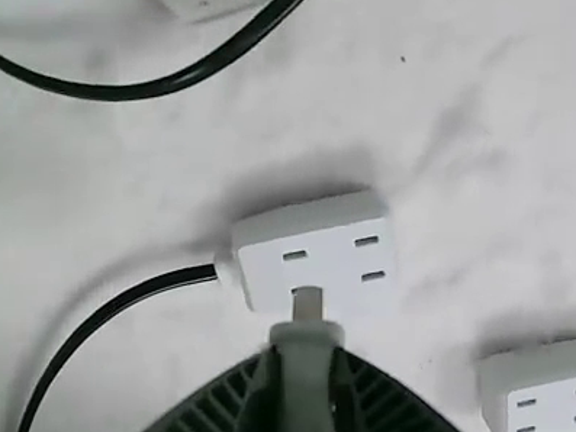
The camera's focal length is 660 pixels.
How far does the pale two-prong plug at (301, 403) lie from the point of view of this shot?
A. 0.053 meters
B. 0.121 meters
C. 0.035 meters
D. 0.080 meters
B. 0.121 meters
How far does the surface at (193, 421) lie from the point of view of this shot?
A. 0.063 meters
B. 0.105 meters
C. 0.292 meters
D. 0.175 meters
B. 0.105 meters
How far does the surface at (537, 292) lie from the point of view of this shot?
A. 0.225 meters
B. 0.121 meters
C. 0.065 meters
A. 0.225 meters
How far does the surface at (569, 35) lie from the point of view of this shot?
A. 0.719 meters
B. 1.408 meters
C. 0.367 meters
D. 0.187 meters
D. 0.187 meters
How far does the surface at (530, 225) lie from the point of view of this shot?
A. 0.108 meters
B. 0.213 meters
B. 0.213 meters
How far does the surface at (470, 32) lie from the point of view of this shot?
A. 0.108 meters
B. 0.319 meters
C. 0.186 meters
C. 0.186 meters
